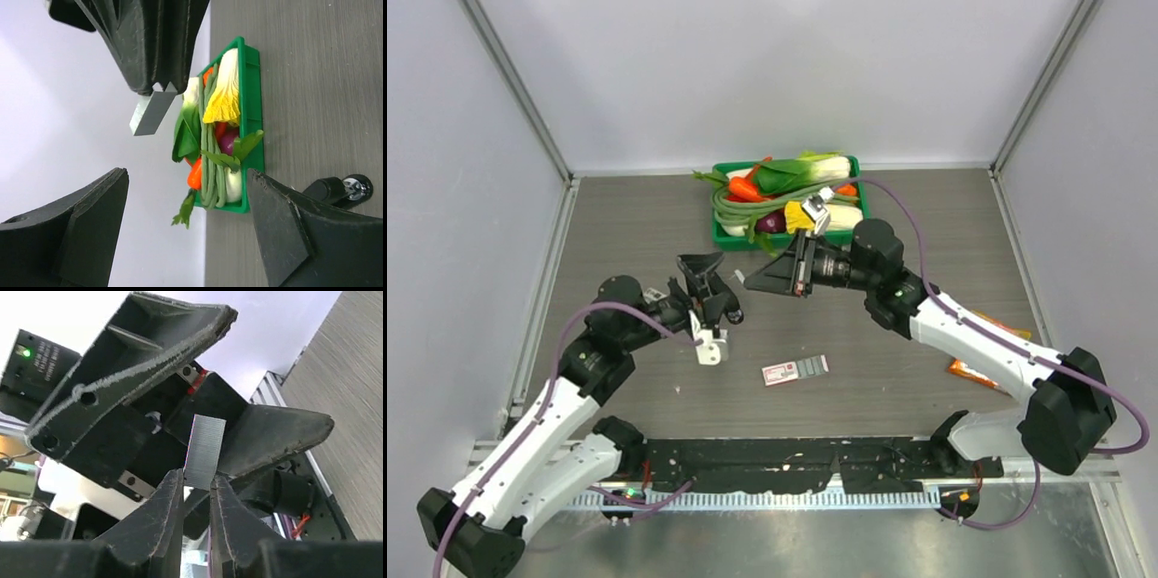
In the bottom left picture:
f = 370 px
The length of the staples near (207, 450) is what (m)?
0.030 metres.
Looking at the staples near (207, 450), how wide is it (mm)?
13 millimetres.
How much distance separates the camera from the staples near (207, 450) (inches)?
5.9 inches.
